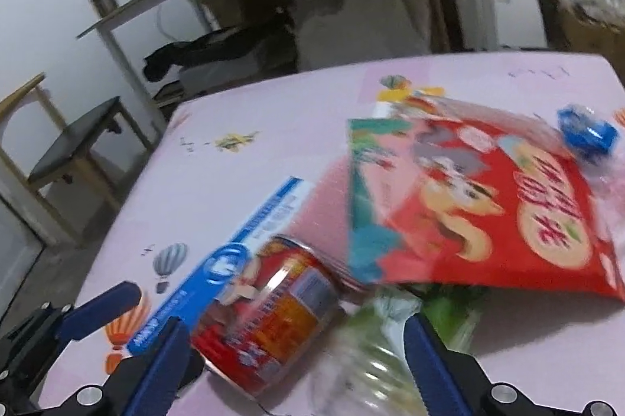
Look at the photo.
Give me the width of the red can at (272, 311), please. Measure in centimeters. 5.9 cm
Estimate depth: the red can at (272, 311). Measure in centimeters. 19.9 cm
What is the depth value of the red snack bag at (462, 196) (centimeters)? 18.1 cm
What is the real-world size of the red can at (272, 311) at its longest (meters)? 0.088 m
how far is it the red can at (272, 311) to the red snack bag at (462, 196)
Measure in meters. 0.121 m
